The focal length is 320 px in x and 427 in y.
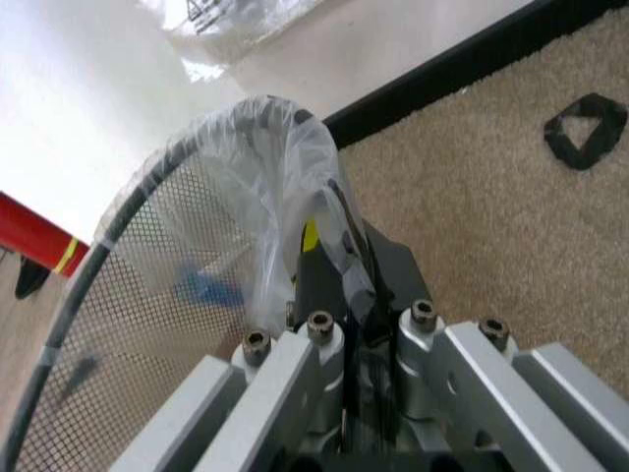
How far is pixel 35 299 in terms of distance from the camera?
107.6 cm

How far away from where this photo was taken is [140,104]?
507 mm

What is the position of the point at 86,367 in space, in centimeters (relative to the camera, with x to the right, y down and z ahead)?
(-14.3, 6.1, 19.9)

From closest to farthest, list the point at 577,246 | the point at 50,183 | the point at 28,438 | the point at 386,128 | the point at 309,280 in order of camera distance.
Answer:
the point at 309,280, the point at 28,438, the point at 577,246, the point at 386,128, the point at 50,183

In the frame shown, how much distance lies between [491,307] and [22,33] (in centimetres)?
65.7

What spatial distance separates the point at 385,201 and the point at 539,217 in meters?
0.18

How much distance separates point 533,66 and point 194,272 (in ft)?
1.40

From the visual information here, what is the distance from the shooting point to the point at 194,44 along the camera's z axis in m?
0.37

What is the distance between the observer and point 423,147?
17.21 inches

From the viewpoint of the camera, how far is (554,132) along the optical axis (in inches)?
13.69

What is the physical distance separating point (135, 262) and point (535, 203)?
0.38 meters

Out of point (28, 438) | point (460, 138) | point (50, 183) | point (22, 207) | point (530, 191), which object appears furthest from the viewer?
point (22, 207)

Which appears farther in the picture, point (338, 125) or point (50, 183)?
point (50, 183)

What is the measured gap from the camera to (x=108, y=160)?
1.977 feet

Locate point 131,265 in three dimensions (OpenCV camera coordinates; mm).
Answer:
(-120, 13, 209)

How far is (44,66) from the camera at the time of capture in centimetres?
47.4

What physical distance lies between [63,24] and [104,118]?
126 mm

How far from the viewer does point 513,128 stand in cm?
37.7

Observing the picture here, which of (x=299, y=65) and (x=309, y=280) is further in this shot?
(x=299, y=65)

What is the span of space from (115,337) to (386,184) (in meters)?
0.35

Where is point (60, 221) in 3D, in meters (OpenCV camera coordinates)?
(-0.617, -0.032, 0.770)

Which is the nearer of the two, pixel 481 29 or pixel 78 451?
pixel 78 451

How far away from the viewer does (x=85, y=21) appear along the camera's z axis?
1.381 ft
